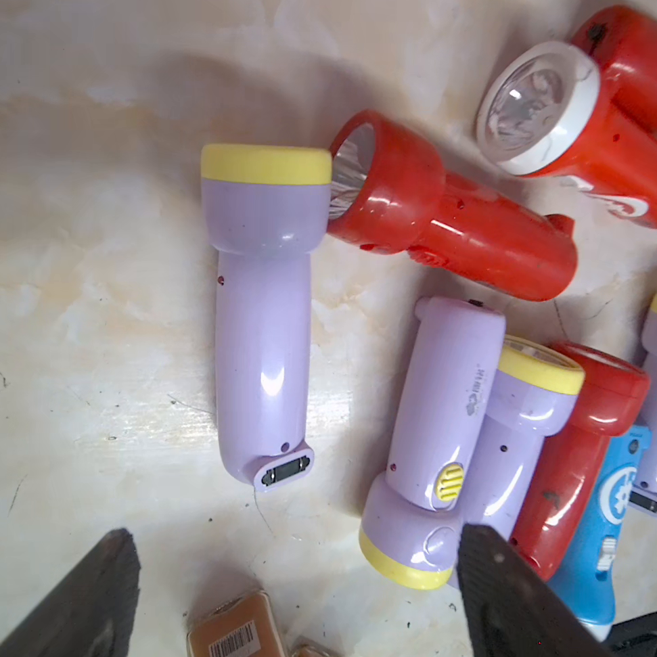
**Question:** If the outermost lilac plastic flashlight seen at (263, 185) and the red flashlight seen at (407, 208) swapped places, which way would the outermost lilac plastic flashlight seen at (263, 185) have to move across the image, right or left?
**Answer:** right

**Question:** If the outermost lilac plastic flashlight seen at (263, 185) and the red flashlight seen at (407, 208) swapped places, which one would move rightward in the picture, the outermost lilac plastic flashlight seen at (263, 185) or the red flashlight seen at (407, 208)?
**Answer:** the outermost lilac plastic flashlight

